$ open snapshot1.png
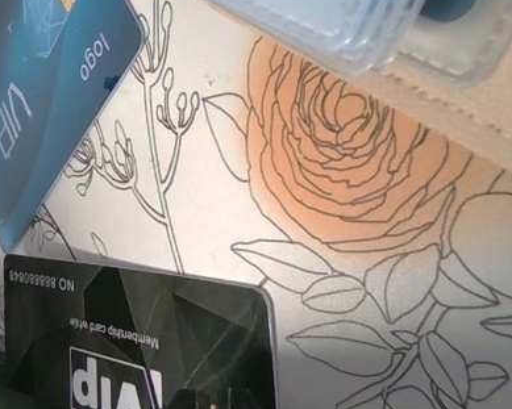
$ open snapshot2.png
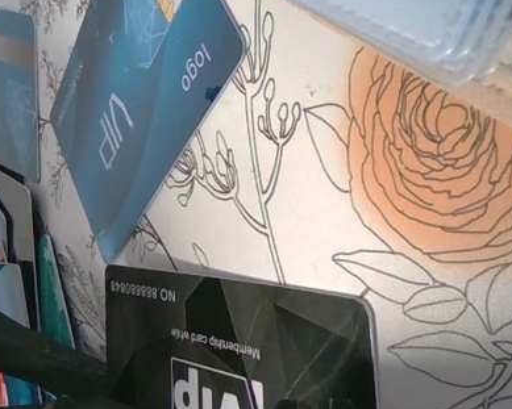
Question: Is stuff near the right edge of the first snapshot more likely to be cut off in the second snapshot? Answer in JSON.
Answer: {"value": "yes"}

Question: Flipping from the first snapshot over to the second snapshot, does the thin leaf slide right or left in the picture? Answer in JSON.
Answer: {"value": "right"}

